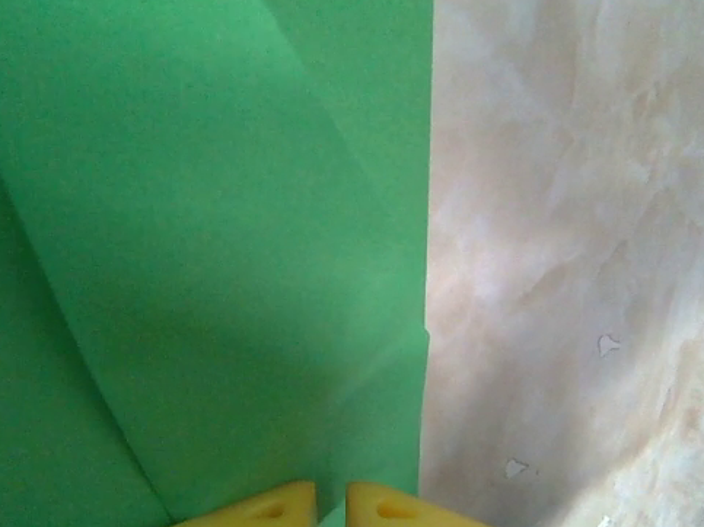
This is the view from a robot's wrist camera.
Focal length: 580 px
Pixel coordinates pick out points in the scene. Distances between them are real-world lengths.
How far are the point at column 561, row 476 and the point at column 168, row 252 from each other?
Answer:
About 14.2 centimetres apart.
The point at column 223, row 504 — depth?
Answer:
Roughly 8.0 centimetres from the viewpoint.
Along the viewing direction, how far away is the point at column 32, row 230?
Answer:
5.9 centimetres, roughly.
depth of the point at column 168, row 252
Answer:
It's about 7.0 centimetres away.
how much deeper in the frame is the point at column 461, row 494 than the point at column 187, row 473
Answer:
About 5.2 centimetres.
